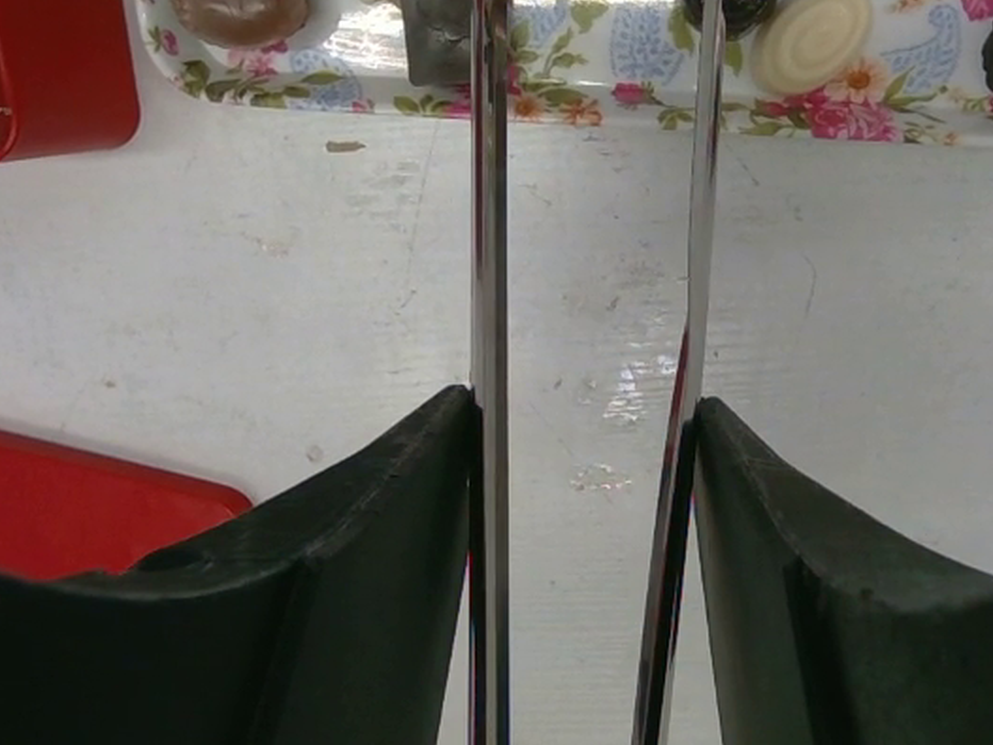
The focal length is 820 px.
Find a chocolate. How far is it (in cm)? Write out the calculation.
Location: (811, 36)
Edges: (781, 8), (845, 66)
Size in pixels = √((845 - 781)² + (66 - 8)²) = 86 px
True size ≈ 2.5 cm
Distance = focal length · true size / size in pixels = 820 · 2.5 / 86 = 23.8 cm
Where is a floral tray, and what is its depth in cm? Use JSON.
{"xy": [920, 115], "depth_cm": 24.3}
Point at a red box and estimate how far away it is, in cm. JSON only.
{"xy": [44, 6], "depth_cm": 21.7}
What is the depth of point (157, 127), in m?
0.263
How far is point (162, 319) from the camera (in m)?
0.281
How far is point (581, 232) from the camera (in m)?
0.266
